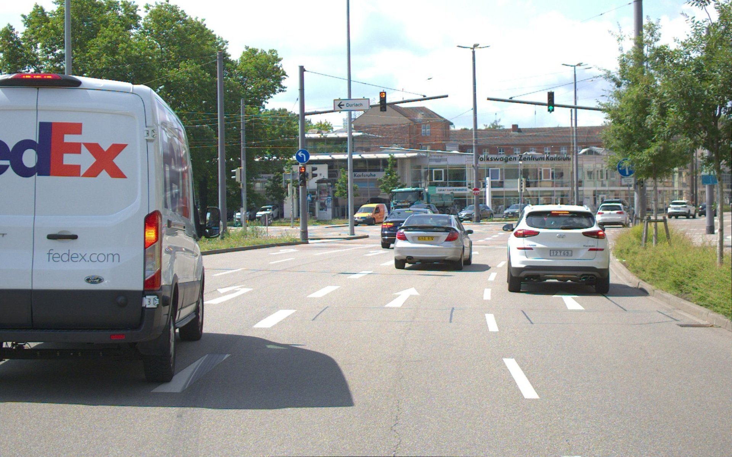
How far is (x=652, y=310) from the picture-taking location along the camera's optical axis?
20223mm

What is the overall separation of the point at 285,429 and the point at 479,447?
144 cm

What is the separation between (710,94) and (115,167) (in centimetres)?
1359

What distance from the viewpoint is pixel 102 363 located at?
35.9 ft

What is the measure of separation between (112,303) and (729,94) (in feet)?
46.8

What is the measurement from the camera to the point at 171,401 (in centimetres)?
1030

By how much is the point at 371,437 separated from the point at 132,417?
1.86 metres

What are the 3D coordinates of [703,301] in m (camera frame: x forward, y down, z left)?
(20.24, 1.20, -5.27)

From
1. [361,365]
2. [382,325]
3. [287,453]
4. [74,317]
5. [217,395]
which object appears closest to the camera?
[287,453]

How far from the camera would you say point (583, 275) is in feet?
76.9

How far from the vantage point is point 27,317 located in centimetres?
988

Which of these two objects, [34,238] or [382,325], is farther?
[382,325]

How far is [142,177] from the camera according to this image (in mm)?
10003

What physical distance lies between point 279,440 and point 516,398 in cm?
266

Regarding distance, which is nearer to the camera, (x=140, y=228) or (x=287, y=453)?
(x=287, y=453)

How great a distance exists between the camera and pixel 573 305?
835 inches

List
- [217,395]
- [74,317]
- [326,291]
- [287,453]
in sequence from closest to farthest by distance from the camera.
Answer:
[287,453] < [74,317] < [217,395] < [326,291]

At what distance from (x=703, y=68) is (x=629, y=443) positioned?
13.4 meters

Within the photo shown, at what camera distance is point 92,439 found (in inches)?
337

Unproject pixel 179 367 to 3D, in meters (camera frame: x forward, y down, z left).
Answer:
(11.13, 1.22, 1.57)

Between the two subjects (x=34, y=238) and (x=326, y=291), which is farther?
(x=326, y=291)

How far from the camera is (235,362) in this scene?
42.6 feet

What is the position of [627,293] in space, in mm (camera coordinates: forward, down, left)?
(24130, 1281, -4881)
